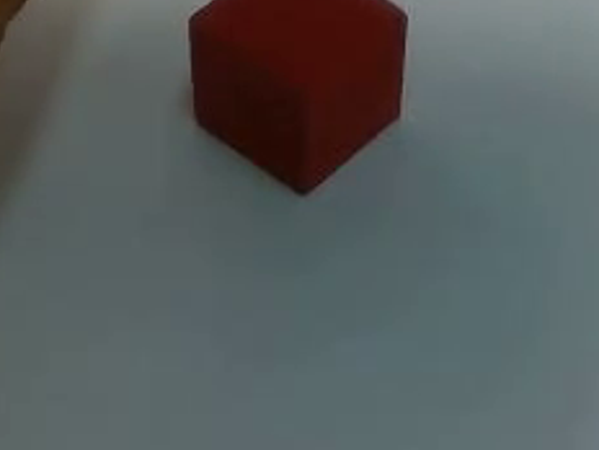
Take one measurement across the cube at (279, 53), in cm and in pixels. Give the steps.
True span: about 7.3 cm
Edges: (206, 3), (385, 126)
Span in the image = sqrt((385 - 206)^2 + (126 - 3)^2) = 217 px
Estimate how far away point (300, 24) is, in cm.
49.1
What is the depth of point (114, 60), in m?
0.553
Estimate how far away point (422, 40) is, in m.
0.556
